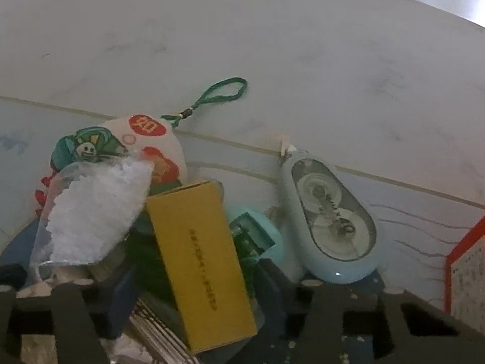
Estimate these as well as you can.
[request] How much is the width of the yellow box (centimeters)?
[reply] 3.0
